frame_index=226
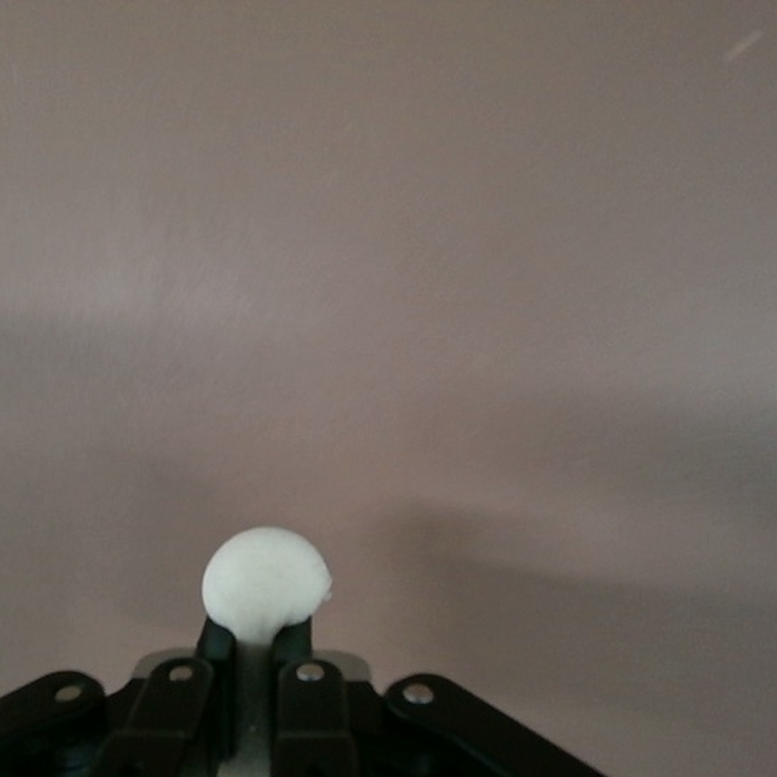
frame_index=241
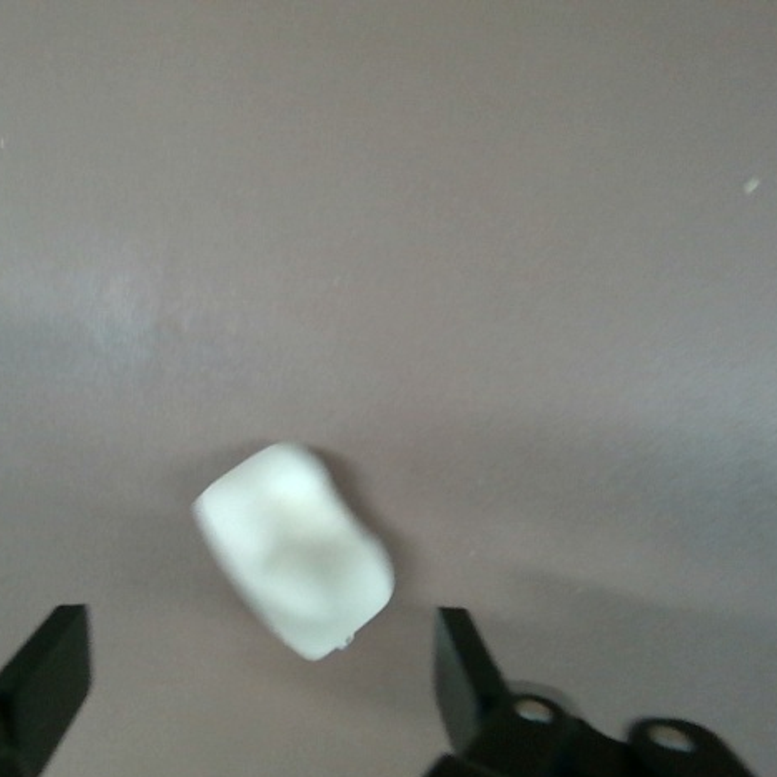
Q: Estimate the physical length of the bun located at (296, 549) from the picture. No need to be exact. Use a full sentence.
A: In the real world, the longest dimension of the bun located at (296, 549) is about 0.07 m.
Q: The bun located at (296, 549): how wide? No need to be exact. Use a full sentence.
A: To fit around the bun located at (296, 549), the fingers should spread 0.05 m.
